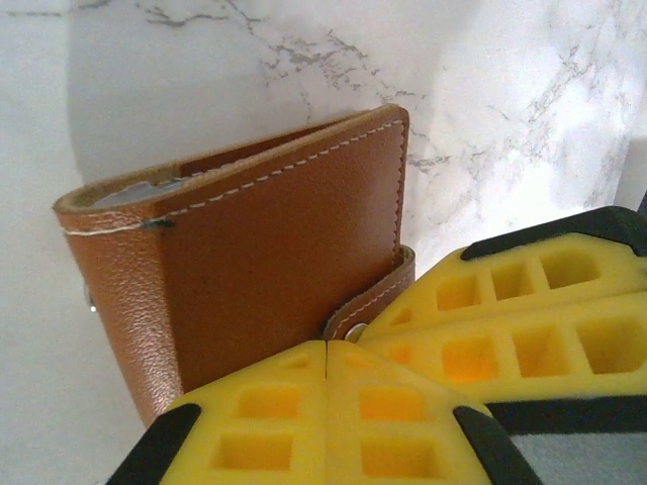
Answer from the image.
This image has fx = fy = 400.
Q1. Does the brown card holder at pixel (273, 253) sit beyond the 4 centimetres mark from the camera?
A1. yes

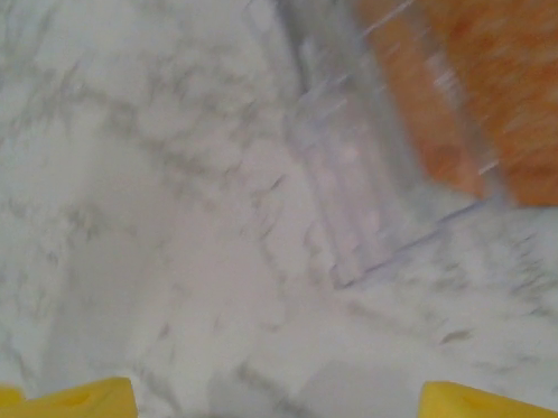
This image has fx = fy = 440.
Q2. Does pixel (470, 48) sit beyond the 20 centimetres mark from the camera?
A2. yes

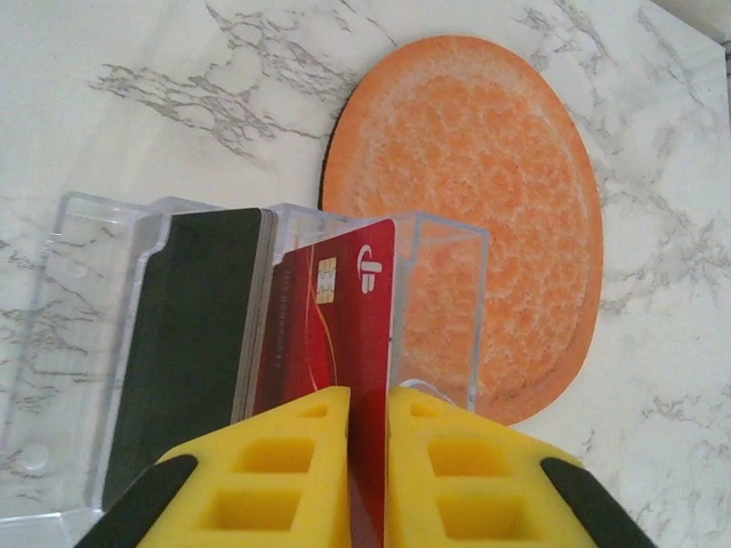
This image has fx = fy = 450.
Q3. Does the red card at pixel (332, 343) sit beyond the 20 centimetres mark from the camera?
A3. no

